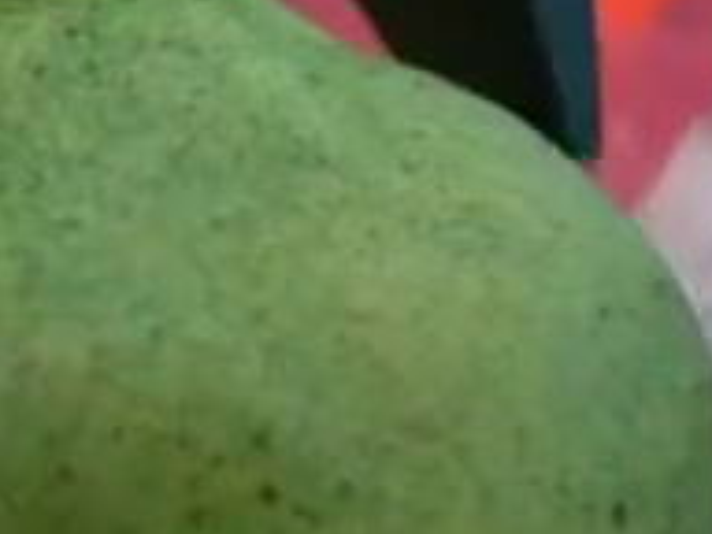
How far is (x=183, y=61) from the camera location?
0.230 ft

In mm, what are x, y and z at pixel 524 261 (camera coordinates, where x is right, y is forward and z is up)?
(9, 72, 0)

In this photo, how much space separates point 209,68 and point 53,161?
11mm

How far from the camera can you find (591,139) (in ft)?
0.379

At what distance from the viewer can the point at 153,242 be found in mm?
65

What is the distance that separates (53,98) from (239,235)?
1.3 cm

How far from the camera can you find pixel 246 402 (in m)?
0.064

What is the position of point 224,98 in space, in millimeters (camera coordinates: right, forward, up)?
(-8, 70, 10)

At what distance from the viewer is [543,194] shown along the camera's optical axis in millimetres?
77

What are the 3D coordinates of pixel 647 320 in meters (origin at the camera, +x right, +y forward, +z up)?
(0.017, 0.077, -0.003)

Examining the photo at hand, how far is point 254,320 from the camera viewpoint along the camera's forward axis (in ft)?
0.212

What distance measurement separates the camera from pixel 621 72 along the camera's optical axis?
402 mm

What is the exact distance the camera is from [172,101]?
6.9cm

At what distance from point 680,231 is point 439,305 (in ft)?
1.248

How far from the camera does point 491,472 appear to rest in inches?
2.64
